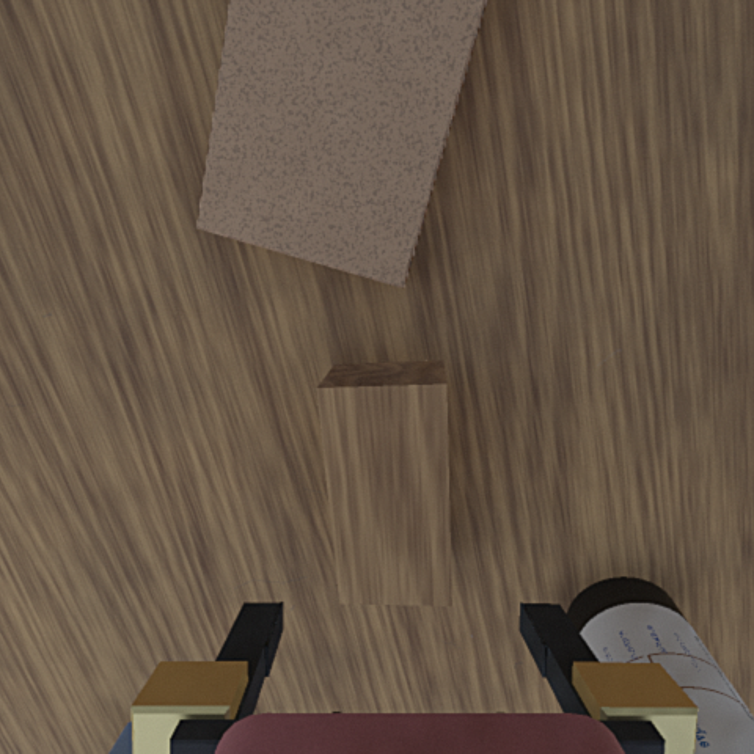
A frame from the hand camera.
Relative to the gripper, how far over to the left or right is the block seen at x=388, y=481?
Left by 0.004 meters
The box seen at x=335, y=126: lateral and vertical shift needed to align the TCP?
[A] left by 0.021 meters / up by 0.154 meters
[B] left by 0.021 meters / down by 0.154 meters
[C] right by 0.021 meters / down by 0.154 meters
[D] right by 0.021 meters / up by 0.154 meters
A
the move, not forward, that aims the claw at the spot at x=219, y=203?
[A] right by 0.059 meters / down by 0.134 meters
[B] right by 0.059 meters / up by 0.134 meters
[C] left by 0.059 meters / up by 0.134 meters
[D] left by 0.059 meters / down by 0.134 meters
C
I want to know the distance between the gripper fingertips and the spot at x=693, y=478.
[A] 0.126 meters
[B] 0.249 meters
[C] 0.064 meters
A
